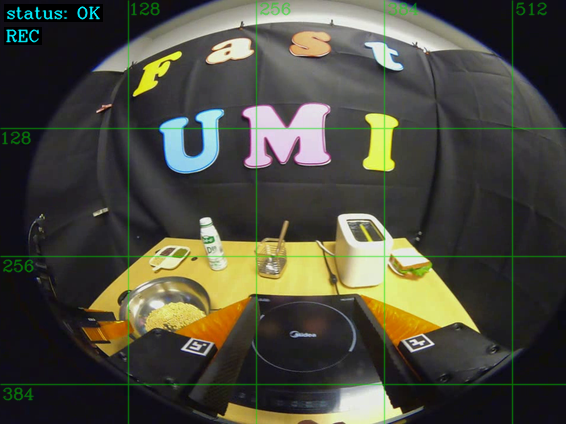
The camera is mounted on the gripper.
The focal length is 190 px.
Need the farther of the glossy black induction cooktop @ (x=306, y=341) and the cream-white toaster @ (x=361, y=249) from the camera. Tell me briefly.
The cream-white toaster is further.
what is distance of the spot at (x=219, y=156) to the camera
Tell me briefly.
Close to 825 mm.
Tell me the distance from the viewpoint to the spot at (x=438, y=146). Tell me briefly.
727 mm, roughly.
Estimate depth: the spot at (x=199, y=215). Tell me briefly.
Somewhere near 921 mm.
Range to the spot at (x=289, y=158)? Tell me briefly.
Approximately 825 mm.
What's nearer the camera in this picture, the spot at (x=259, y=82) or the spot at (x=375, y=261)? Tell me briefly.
The spot at (x=375, y=261), it seems.
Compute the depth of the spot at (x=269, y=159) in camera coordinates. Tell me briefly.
The depth is 826 mm.
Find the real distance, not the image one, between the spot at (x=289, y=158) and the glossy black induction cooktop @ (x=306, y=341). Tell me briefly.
About 783 mm.
